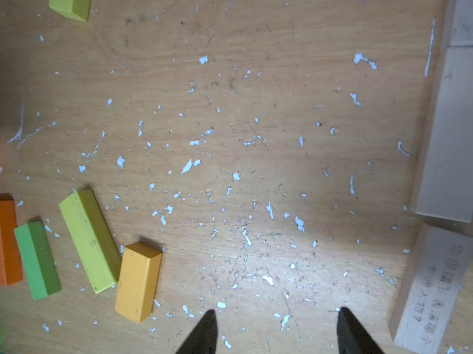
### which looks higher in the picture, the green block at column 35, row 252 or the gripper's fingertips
The green block at column 35, row 252 is higher in the picture.

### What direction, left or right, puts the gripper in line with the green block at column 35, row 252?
Left for the green block at column 35, row 252.

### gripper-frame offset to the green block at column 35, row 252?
It's 9.6 inches left, 2.6 inches down and 4.6 inches forward.

